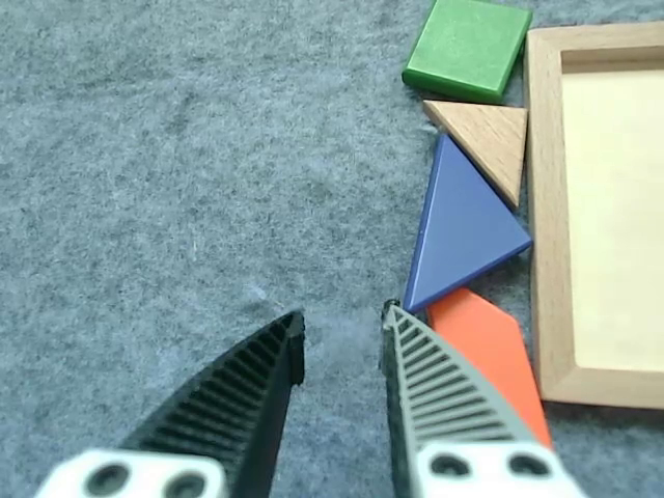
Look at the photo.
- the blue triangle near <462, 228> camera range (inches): 5.6
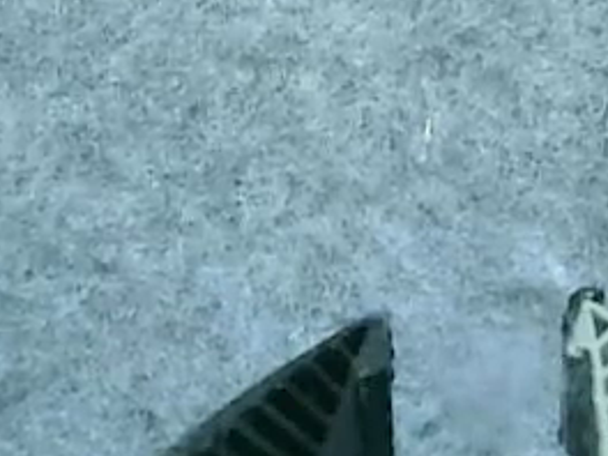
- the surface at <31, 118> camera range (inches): 7.7
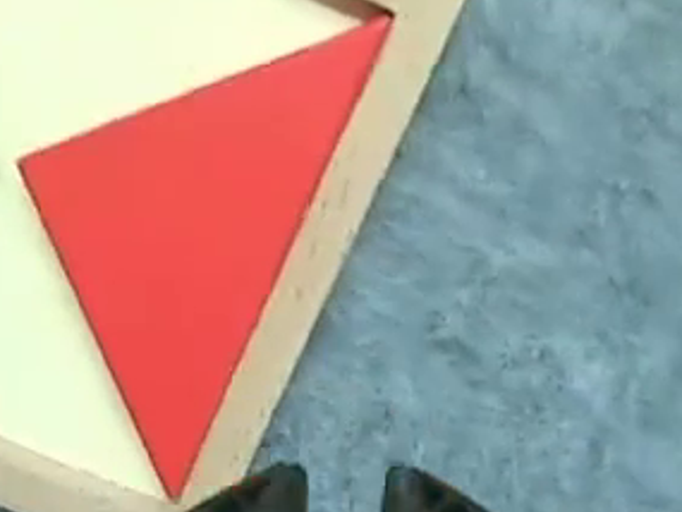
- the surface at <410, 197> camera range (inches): 7.5
